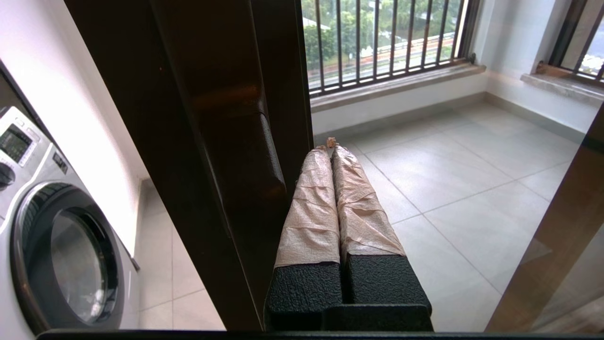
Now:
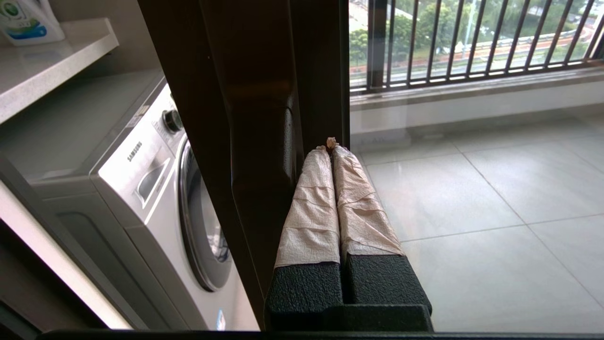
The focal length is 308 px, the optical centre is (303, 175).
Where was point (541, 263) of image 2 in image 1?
[436, 247]
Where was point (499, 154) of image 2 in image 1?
[395, 150]
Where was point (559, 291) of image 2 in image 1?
[451, 271]
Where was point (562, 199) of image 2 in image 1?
[449, 185]
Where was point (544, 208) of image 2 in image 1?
[435, 195]
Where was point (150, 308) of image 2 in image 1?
out of view
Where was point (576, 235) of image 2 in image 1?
[462, 215]
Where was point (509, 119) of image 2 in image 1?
[401, 116]
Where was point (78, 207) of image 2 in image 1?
out of view
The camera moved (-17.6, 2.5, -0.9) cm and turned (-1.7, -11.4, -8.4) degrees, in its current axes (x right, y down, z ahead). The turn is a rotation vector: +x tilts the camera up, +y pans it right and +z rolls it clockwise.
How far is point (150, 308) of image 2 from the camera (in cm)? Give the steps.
Match in image 1: out of view, so can't triangulate
Estimated depth ≈ 73.2 cm
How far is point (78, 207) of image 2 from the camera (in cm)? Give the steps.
Match in image 1: out of view, so can't triangulate
Estimated depth ≈ 53.9 cm
